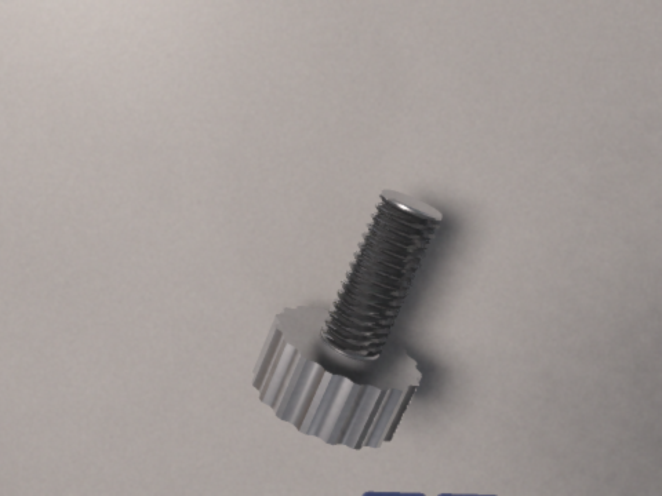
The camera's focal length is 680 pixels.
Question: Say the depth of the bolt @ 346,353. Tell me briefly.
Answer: 0.197 m.

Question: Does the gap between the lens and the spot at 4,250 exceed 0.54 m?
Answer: no

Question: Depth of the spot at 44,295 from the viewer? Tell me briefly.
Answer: 0.233 m from the camera.

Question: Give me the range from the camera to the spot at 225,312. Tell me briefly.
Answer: Looks like 0.231 m.

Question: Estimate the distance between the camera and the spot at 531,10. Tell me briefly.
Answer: Close to 0.201 m.

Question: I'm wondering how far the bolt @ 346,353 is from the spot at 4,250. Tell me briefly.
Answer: roughly 0.121 m

